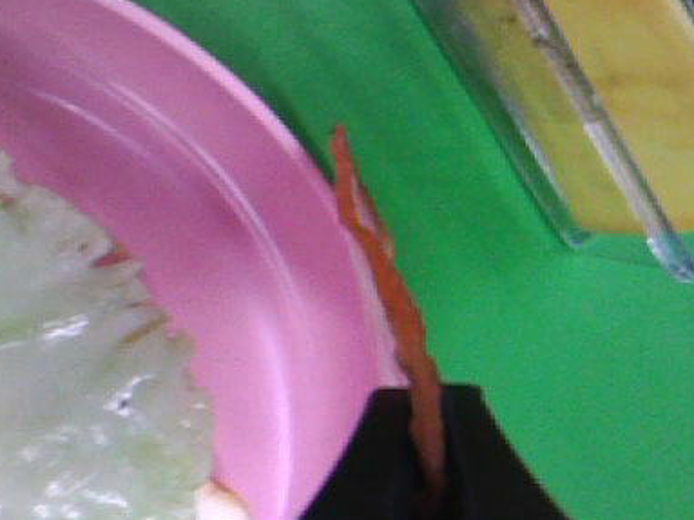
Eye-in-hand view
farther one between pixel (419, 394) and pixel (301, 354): pixel (301, 354)
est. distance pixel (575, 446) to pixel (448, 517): 19.6 cm
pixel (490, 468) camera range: 9.4 cm
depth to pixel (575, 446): 27.6 cm
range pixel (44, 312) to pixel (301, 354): 6.4 cm
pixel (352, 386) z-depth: 21.5 cm
